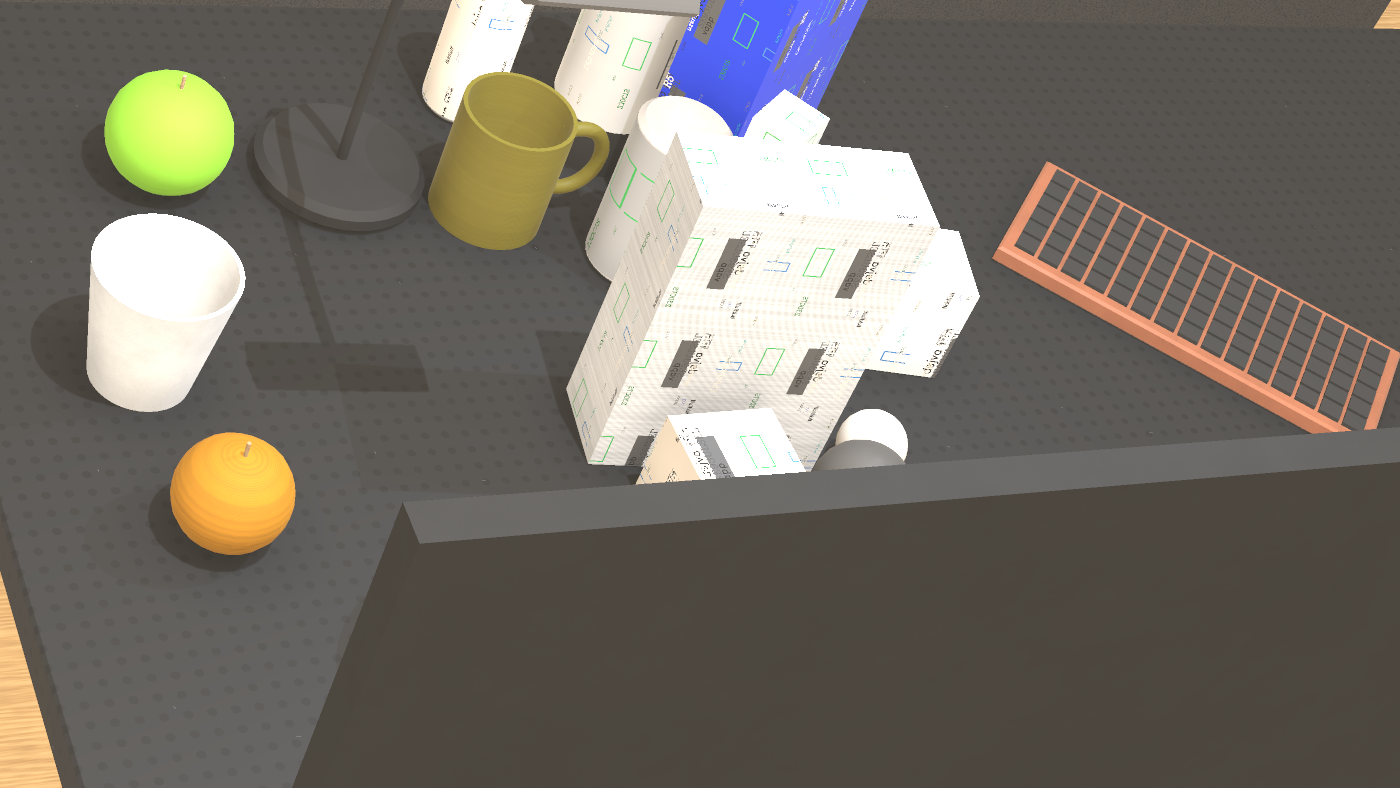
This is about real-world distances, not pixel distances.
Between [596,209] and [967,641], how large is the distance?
750 millimetres

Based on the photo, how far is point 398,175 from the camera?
1808 millimetres

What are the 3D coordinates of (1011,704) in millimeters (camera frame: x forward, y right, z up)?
(1252, 142, -141)

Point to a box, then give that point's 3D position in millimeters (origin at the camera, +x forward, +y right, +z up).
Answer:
(750, 290), at (1622, 30, 61)

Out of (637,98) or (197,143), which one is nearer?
(197,143)

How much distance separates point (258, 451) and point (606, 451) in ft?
0.825

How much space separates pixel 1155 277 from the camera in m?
2.014

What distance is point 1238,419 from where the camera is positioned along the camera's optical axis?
195.6cm

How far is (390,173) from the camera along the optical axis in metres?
1.807

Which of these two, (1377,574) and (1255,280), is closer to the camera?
(1377,574)

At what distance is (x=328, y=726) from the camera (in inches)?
42.40

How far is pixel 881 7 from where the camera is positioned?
2449mm

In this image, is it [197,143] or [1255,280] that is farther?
[1255,280]

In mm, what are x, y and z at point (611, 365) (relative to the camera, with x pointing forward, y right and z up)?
(1676, -54, 17)

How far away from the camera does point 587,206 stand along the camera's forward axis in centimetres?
188.0

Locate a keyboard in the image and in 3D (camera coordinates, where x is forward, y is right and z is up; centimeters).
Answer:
(1197,306), at (200.6, 36.3, 6.4)

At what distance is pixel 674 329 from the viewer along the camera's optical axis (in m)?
1.631

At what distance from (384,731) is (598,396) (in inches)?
25.05

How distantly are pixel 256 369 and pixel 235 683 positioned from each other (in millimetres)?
244
